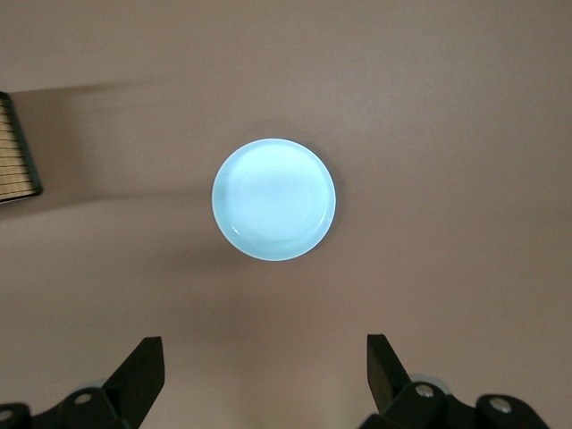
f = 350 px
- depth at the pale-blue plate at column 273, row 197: 0.524 m
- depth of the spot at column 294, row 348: 0.582 m
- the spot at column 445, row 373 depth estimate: 0.575 m
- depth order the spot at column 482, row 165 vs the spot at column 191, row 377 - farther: the spot at column 191, row 377
